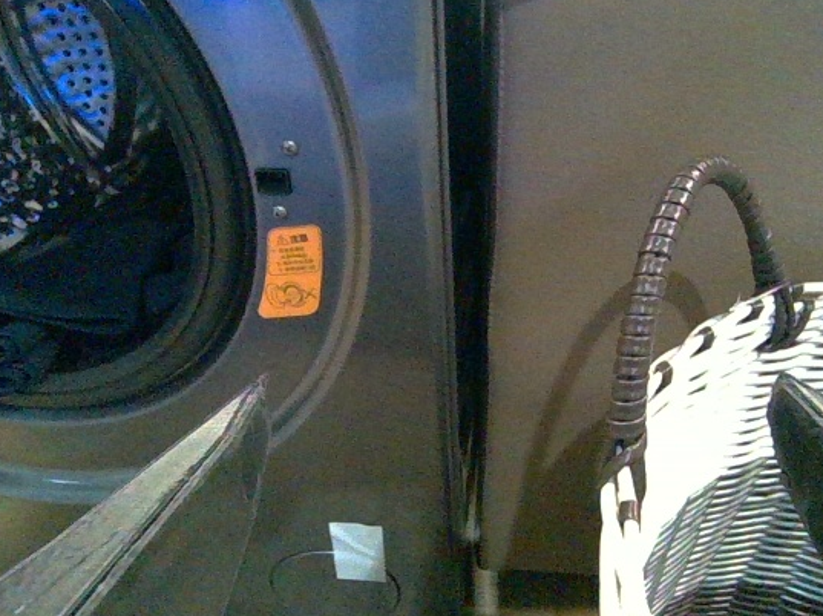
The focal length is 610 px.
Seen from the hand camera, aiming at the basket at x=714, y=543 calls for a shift down.
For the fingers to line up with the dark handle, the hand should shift five centimetres right.
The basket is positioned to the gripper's right.
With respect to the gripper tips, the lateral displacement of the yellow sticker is ten centimetres left.
